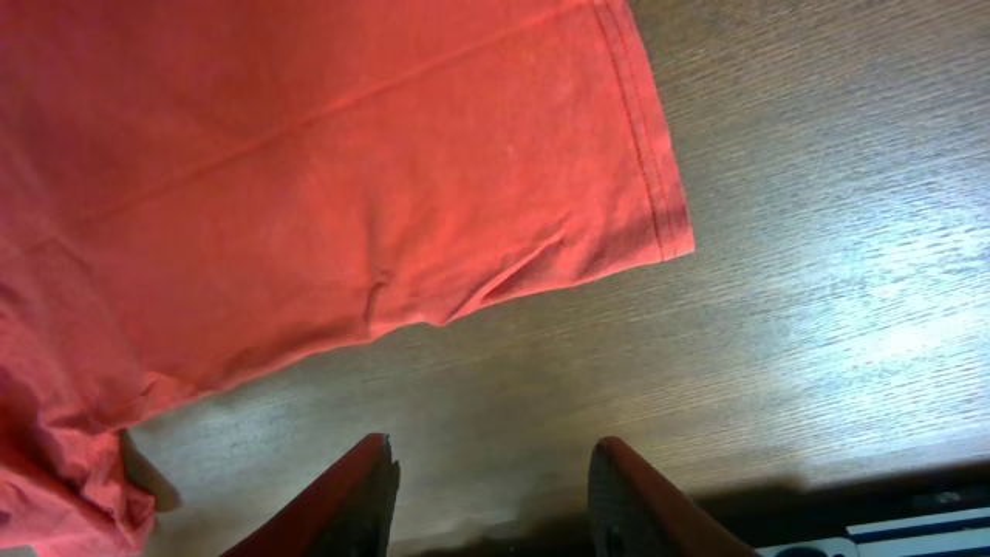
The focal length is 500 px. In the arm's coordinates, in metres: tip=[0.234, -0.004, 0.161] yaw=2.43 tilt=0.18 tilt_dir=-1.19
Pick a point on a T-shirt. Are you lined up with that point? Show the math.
T-shirt: at (311, 172)
Where the gripper would land: (546, 233)
Offset right in the picture ≈ -0.124 m
Offset up in the picture ≈ 0.028 m
Picture right, in the arm's axes = (cos(yaw), sin(yaw)) = (cos(2.43), sin(2.43)) = (-0.757, 0.653)
Picture up, in the arm's axes = (-sin(yaw), cos(yaw)) = (-0.653, -0.757)
Move = offset right × picture right + offset up × picture up = -0.124 × (-0.757, 0.653) + 0.028 × (-0.653, -0.757) = (0.076, -0.102) m
New position = tip + move = (0.234, -0.004) + (0.076, -0.102) = (0.310, -0.106) m
Length of the move = √(0.076² + (-0.102)²) = 0.127 m
Lined up (within 0.02 m)? 0.127 ≥ 0.02, so no
